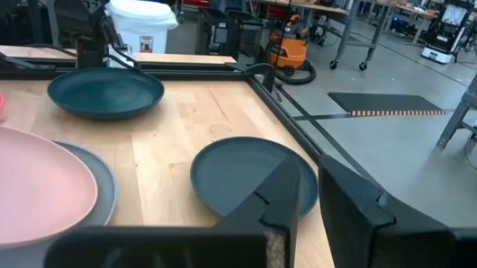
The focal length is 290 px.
Is the peach-pink plate at <41, 181> situated to the left of the gripper? Yes or no?

yes

On screen, relative to the peach-pink plate at <41, 181>, is the grey plate at <13, 263> up or down?

down

Tell me: which way should the gripper move sideways to line up with the grey plate at <13, 263>, left or right?

left

